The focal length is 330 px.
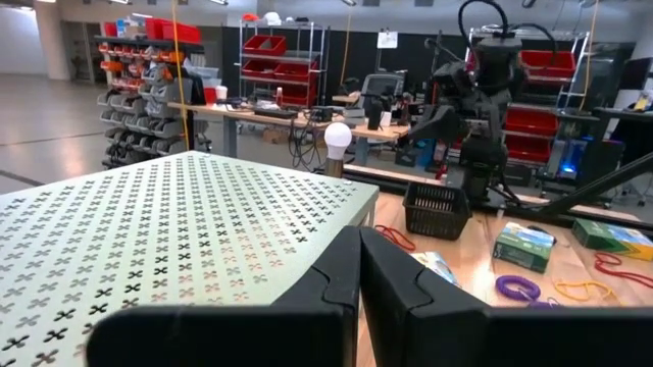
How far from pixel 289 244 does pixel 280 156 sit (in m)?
3.693

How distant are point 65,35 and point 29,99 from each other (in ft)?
3.844

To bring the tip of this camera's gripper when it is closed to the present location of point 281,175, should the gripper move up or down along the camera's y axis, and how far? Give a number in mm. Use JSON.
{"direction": "up", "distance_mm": 30}

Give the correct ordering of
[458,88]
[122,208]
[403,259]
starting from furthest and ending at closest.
1. [458,88]
2. [122,208]
3. [403,259]

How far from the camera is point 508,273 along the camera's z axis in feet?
1.566

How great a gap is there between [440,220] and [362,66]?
14.491ft

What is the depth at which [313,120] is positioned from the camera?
216.4 cm

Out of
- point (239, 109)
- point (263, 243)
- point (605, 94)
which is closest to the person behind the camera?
point (263, 243)

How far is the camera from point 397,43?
4337 mm

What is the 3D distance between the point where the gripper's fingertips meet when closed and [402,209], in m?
0.590

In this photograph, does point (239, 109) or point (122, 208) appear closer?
point (122, 208)

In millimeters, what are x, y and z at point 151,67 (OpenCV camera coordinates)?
(-1402, -941, 2588)

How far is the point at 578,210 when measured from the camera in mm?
689

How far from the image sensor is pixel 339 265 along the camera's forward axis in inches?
2.99

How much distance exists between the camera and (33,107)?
437.6 centimetres

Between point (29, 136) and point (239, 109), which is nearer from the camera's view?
point (239, 109)

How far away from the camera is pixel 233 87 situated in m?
5.105

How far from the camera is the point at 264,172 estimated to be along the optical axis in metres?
0.338

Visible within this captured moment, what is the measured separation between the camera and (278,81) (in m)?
4.651

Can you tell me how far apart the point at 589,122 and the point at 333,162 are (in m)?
3.618

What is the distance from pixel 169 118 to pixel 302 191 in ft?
9.183

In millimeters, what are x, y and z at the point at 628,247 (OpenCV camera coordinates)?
(503, 102, 552)

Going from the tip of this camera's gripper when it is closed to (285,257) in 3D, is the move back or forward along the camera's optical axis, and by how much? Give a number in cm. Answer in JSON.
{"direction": "forward", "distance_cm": 7.8}

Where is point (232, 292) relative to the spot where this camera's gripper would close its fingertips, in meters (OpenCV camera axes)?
(-0.056, 0.030, 0.045)

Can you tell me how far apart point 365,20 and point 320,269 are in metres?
5.025

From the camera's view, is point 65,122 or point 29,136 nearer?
point 29,136

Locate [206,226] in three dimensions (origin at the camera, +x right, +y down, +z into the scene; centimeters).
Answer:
(-8.0, 2.6, 21.5)
